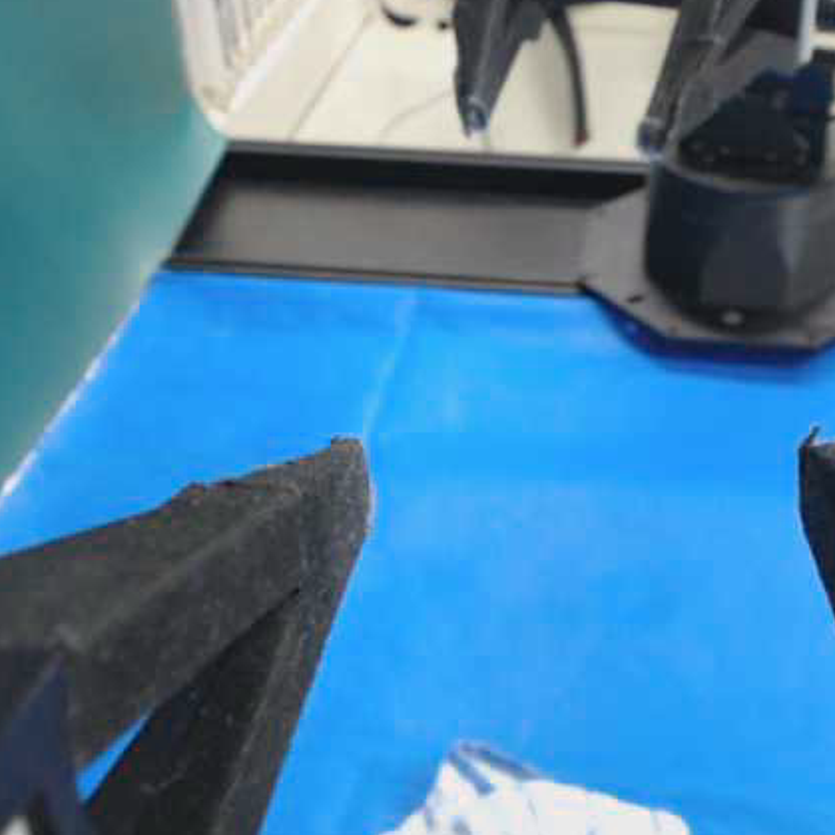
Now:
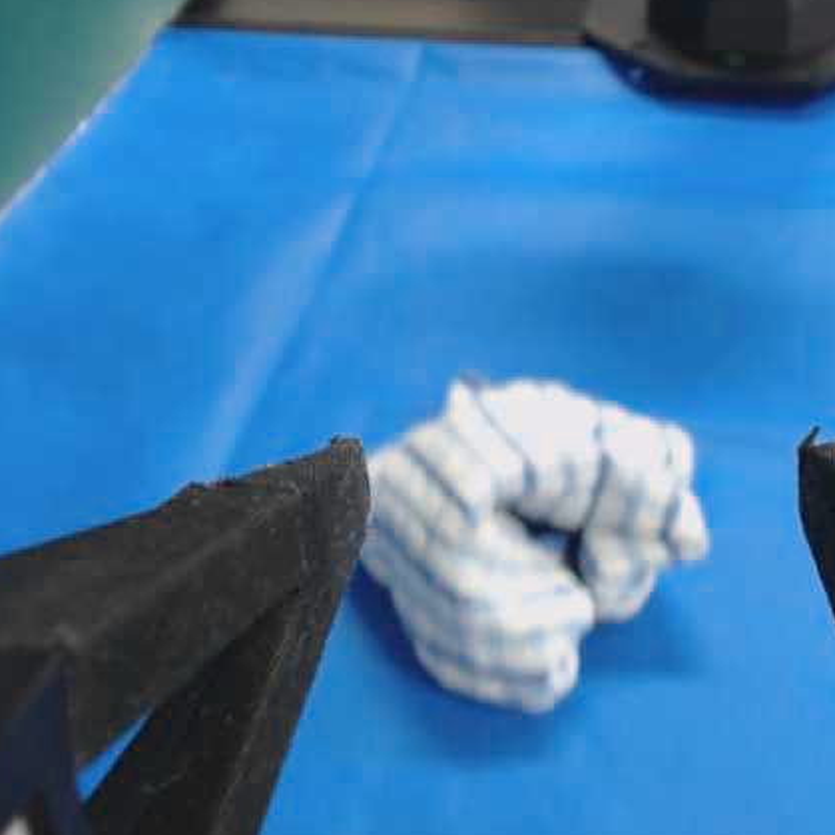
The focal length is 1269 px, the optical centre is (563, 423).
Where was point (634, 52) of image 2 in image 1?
[631, 307]
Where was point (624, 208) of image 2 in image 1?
[621, 499]
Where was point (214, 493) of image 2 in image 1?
on the gripper
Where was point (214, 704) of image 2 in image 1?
on the gripper
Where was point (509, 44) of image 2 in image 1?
[505, 286]
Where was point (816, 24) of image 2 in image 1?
[813, 279]
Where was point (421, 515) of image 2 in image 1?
out of view
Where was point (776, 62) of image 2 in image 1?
[773, 319]
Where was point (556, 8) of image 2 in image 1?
[553, 236]
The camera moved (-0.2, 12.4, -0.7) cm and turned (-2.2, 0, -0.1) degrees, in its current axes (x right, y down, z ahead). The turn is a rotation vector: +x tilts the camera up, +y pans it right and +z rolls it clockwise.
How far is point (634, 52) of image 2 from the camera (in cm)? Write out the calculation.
Same point in image 1: (631, 307)
Lens distortion: small
Corrected for the turn = (631, 307) rotated by (2.2, 0, 0.1) degrees = (632, 258)
Disparity in y = 258 − 52 = 206 px
Pixels from centre = 258 − 423 = -165 px
Depth = (focal length × move down − pixels from centre × move ahead) / disparity = (1269 × 12.4 − (-165) × (-0.7)) / 206 = (15735.6 − 115.5) / 206 = 15620.1 / 206 = 75.8 cm
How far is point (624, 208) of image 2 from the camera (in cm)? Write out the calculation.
Same point in image 1: (621, 499)
Lens distortion: small
Corrected for the turn = (621, 499) rotated by (2.2, 0, 0.1) degrees = (621, 450)
Disparity in y = 450 − 208 = 242 px
Pixels from centre = 450 − 423 = 27 px
Depth = (focal length × move down − pixels from centre × move ahead) / disparity = (1269 × 12.4 − 27 × (-0.7)) / 242 = (15735.6 − (-18.9)) / 242 = 15754.5 / 242 = 65.1 cm
